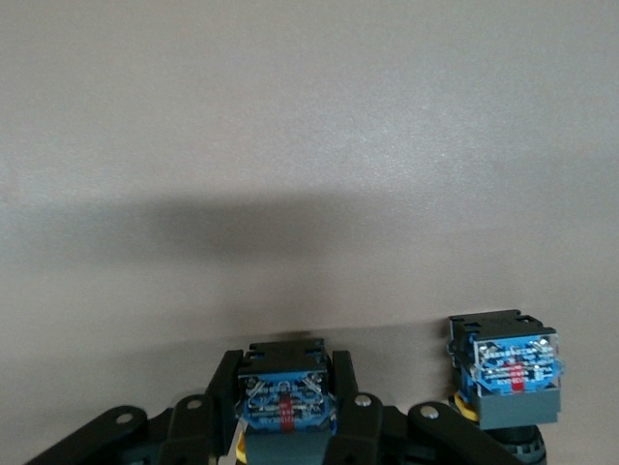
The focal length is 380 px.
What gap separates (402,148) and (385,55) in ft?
0.126

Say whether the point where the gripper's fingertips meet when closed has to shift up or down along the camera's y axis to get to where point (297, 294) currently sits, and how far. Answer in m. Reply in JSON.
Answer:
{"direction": "up", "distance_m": 0.033}

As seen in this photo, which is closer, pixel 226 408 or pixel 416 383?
pixel 226 408

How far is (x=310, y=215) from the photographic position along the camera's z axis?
0.162m

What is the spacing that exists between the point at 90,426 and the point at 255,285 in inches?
3.11

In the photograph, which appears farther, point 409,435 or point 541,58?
point 541,58

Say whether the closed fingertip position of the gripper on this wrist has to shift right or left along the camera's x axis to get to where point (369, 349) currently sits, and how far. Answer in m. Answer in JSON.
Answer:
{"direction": "right", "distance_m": 0.037}

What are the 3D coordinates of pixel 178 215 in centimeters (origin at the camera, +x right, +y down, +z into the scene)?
(-5.8, -0.8, 16.2)

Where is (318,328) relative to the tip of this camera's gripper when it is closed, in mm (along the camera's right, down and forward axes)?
(14, -17, 4)

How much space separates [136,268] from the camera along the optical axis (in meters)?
0.166

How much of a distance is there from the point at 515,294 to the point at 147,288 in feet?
0.538

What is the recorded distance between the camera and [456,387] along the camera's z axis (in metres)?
0.164

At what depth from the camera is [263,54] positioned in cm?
15.4

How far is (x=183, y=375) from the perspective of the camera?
0.563ft

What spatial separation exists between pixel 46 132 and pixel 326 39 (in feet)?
0.410

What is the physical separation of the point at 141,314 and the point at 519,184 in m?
0.176

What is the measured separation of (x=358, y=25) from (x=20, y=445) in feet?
0.800

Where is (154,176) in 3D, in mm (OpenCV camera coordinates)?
(-68, -25, 160)

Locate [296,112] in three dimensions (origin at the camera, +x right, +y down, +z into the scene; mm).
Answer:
(-6, -51, 157)

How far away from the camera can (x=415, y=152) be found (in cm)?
15.8

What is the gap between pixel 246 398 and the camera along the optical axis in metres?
0.135

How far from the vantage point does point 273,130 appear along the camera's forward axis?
0.158 metres

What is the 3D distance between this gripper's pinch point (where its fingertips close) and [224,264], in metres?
0.054

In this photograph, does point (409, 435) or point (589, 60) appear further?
point (589, 60)

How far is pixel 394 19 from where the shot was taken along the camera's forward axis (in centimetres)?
15.2
